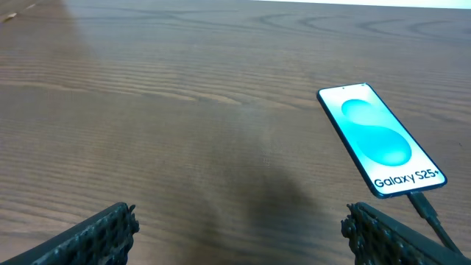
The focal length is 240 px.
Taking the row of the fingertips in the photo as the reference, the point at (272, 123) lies above it.
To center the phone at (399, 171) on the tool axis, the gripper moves 16 cm to the right and 7 cm down.
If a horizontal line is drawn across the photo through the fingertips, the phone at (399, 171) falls above it.
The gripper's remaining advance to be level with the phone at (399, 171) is 12 cm.
